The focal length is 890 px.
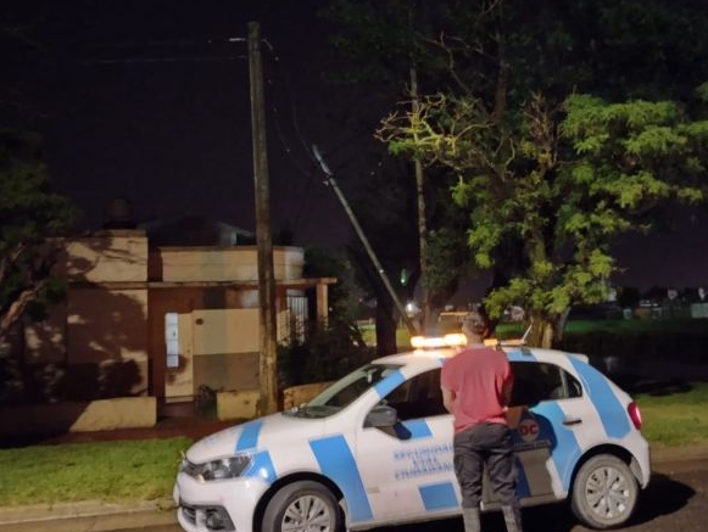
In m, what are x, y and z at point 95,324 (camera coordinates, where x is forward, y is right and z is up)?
(17.08, -4.93, -1.11)

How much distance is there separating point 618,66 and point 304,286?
27.4ft

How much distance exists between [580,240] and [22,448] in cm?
855

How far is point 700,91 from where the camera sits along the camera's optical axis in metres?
13.4

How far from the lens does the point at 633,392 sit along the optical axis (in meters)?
17.0

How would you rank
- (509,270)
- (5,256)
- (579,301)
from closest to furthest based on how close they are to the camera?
(5,256), (579,301), (509,270)

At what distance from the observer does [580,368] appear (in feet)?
24.1

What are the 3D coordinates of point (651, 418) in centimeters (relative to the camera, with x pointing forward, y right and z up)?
(1275, 430, -220)

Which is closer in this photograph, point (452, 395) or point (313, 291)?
point (452, 395)

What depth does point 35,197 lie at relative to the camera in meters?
11.9

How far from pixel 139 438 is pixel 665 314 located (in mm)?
44276

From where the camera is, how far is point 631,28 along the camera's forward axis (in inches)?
540

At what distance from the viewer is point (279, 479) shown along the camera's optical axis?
20.9 feet

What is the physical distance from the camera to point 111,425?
14743mm

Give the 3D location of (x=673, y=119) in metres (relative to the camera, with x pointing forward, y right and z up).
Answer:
(12.65, 4.62, 2.11)

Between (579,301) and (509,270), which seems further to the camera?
(509,270)

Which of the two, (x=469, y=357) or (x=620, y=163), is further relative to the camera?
(x=620, y=163)

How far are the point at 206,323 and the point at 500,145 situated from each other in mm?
7741

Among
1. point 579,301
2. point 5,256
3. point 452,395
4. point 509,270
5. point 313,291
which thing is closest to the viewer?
point 452,395

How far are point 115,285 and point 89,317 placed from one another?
77 centimetres

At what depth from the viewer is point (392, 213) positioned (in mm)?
22393

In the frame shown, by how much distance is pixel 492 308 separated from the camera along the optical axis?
46.1 feet

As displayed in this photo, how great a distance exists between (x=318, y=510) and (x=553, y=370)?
225cm
